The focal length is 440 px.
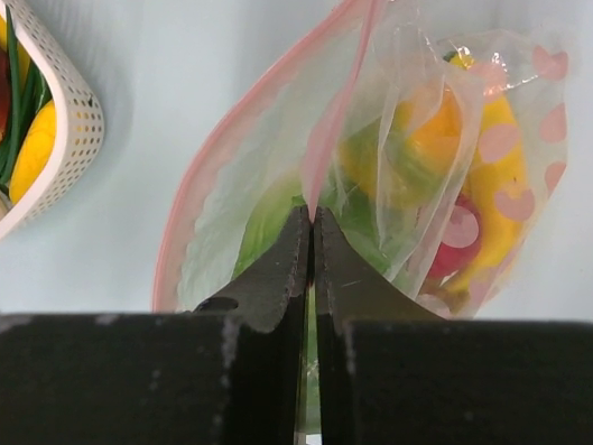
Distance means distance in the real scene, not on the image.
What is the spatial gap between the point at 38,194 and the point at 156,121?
0.13 meters

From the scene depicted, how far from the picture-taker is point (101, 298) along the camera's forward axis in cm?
47.7

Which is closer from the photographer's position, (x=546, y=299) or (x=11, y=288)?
(x=546, y=299)

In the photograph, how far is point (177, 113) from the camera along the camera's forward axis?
0.44 meters

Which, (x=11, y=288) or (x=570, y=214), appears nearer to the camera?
(x=570, y=214)

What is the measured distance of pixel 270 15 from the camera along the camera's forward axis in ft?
1.37

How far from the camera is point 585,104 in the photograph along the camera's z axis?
368mm

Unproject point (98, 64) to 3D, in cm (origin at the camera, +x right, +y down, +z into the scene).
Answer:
(-20.9, -16.7, 45.1)

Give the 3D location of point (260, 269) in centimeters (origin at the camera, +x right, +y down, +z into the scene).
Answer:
(-0.8, 1.0, 9.8)

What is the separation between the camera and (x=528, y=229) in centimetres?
37.3

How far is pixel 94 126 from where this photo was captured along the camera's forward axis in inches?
16.40

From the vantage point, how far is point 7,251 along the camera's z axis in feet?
1.62

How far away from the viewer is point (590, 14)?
36.2 centimetres

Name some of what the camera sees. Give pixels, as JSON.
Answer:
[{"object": "orange-yellow fruit", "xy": [435, 130]}]

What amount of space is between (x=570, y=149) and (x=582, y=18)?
114mm

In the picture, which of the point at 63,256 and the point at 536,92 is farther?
the point at 63,256

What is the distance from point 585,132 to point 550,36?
91 mm

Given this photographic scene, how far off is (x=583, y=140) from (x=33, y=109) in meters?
0.50
